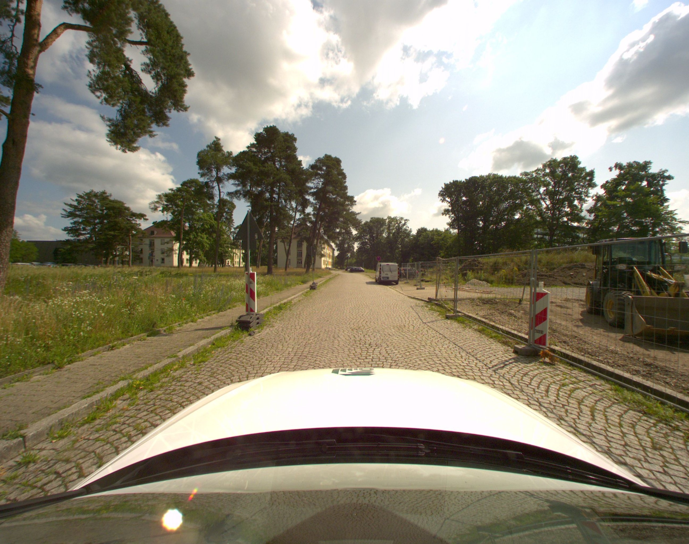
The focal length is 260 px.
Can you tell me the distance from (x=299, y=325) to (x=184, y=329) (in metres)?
2.61

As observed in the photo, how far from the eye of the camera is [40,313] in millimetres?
4256

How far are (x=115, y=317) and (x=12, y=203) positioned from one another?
9405 mm

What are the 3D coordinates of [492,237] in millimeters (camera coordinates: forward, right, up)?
(64970, 36080, 8107)

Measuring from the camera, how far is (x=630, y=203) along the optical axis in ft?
147

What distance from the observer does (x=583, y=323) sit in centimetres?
721

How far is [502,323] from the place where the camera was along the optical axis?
699cm

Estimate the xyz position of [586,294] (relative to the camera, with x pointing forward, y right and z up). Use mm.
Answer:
(9211, 8485, -848)

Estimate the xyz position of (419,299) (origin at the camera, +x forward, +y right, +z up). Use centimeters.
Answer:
(1296, 350, -143)

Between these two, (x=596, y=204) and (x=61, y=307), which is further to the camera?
(x=596, y=204)

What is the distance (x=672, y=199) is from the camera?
140 feet

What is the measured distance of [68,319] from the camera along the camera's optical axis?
176 inches

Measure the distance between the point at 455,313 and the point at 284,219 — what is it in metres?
25.0

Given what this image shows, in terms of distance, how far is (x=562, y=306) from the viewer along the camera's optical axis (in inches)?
395

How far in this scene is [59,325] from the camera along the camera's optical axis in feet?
13.7

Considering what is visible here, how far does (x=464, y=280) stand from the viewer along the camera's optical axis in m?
22.1

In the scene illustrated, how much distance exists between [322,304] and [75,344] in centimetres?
744

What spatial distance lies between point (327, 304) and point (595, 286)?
9246 millimetres

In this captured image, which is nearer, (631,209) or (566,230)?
(631,209)

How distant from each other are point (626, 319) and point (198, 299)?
11507 millimetres

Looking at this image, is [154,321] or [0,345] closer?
[0,345]

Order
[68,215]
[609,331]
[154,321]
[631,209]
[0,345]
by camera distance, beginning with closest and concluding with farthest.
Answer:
1. [0,345]
2. [154,321]
3. [609,331]
4. [631,209]
5. [68,215]

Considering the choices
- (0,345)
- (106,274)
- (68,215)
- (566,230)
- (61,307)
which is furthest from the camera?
(68,215)
